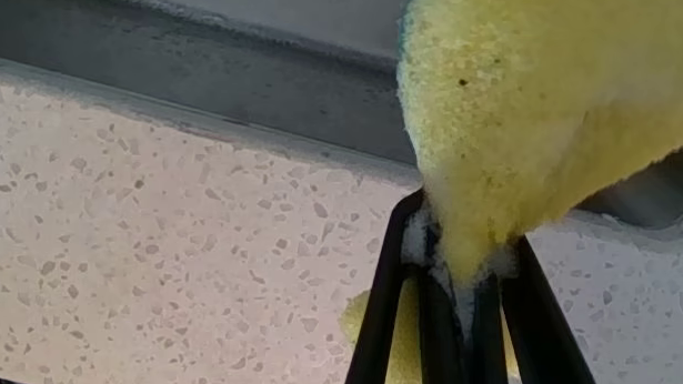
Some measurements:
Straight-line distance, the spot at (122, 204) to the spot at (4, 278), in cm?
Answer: about 4.9 cm
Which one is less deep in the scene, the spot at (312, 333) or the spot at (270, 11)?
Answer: the spot at (312, 333)
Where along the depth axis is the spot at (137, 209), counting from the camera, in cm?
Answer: about 22.9 cm
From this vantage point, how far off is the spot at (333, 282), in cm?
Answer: about 22.8 cm
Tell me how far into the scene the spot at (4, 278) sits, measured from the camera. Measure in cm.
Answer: about 23.9 cm
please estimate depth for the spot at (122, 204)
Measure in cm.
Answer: about 22.9 cm
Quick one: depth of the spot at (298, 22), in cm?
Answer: about 40.9 cm
